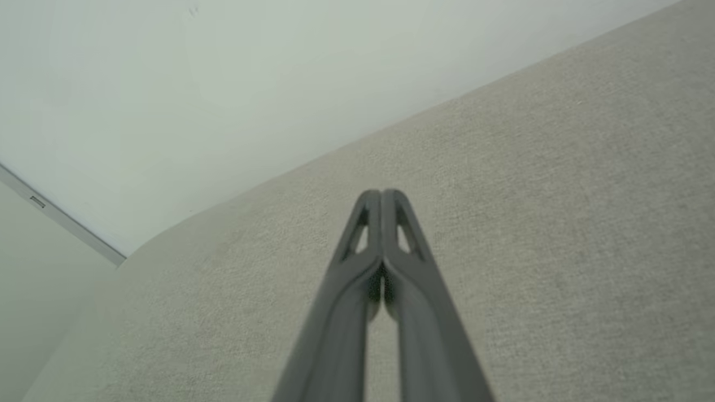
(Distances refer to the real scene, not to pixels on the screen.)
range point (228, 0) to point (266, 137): 24.9 cm.
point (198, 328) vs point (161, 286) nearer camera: Point (198, 328).
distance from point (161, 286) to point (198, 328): 16.1 cm.
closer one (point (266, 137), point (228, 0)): Point (228, 0).
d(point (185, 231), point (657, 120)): 65.1 cm.
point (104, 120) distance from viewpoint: 81.4 cm.
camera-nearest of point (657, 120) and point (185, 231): Point (657, 120).
